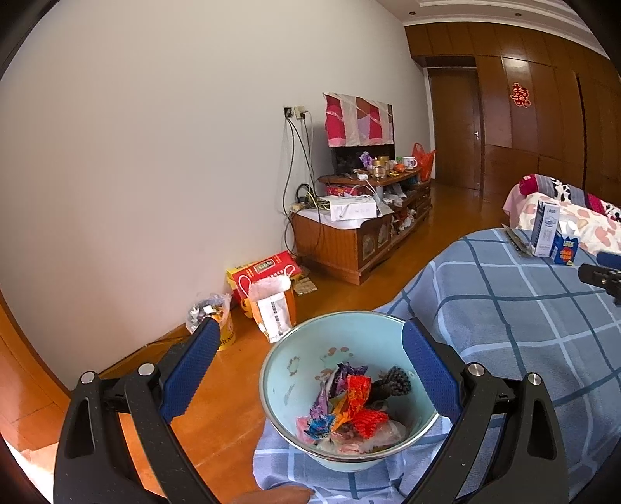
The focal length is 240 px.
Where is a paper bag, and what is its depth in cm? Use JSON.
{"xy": [272, 301], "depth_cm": 99.1}
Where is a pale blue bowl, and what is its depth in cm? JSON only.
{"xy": [359, 338], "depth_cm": 35.8}
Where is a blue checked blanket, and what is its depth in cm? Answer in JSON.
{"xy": [512, 314], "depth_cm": 26.0}
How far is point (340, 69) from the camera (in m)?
1.51
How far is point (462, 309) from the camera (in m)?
0.29
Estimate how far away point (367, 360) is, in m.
0.37
